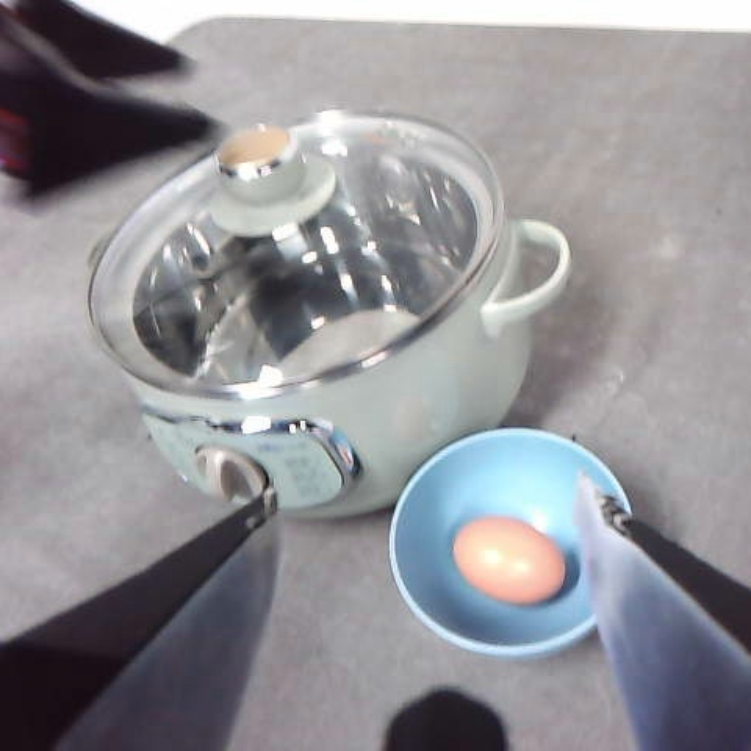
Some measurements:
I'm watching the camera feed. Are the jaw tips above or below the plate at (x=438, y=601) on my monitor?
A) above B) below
A) above
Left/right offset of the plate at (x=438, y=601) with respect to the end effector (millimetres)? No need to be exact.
2 mm right
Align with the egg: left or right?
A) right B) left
A) right
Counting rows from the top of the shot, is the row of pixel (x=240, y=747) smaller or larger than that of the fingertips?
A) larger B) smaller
A) larger
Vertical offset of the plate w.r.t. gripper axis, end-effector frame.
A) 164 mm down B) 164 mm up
A) 164 mm down
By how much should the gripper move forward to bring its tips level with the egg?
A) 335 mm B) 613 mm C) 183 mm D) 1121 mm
C) 183 mm
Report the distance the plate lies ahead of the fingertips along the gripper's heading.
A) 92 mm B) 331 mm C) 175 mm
C) 175 mm
